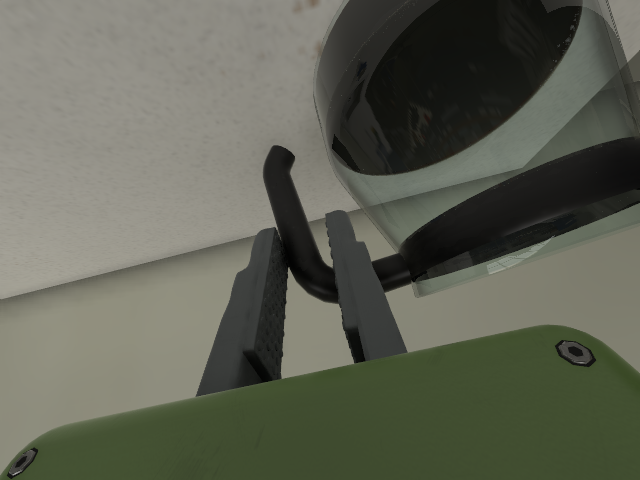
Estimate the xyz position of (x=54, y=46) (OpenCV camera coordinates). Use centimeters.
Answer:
(-12.4, -9.0, 12.0)

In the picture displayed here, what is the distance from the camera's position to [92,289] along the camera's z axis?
1.225ft

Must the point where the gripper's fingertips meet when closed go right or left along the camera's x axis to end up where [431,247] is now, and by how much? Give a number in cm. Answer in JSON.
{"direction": "right", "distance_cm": 5.1}

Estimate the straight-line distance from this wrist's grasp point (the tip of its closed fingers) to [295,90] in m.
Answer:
0.090

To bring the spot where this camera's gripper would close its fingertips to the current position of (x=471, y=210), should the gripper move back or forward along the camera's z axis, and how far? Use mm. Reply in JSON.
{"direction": "back", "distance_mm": 60}

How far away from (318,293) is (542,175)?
9.2 cm

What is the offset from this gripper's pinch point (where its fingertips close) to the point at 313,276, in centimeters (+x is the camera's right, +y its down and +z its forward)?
(0.5, 2.6, -2.4)

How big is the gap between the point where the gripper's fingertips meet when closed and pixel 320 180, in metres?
0.132

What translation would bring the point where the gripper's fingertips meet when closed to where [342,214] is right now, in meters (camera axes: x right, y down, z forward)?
(0.019, -0.003, -0.026)

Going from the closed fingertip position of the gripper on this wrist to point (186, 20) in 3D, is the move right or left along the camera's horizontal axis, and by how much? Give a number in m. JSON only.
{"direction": "left", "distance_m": 0.055}

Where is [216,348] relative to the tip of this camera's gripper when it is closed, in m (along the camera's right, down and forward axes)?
(-0.021, 0.039, -0.073)

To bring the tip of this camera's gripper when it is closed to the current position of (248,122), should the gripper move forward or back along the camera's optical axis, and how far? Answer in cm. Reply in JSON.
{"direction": "forward", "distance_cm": 3.6}

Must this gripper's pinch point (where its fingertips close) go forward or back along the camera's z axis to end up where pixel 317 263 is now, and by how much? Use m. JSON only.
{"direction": "back", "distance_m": 0.020}

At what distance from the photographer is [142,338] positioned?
0.338 m

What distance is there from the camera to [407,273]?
0.380ft

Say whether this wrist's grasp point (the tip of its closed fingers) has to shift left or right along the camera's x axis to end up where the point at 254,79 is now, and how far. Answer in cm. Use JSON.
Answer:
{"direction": "left", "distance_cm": 3.1}

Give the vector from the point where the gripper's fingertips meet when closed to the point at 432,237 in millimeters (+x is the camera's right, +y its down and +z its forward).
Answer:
(51, 8, -49)

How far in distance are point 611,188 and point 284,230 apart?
0.117m

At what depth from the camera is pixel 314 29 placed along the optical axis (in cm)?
13.5
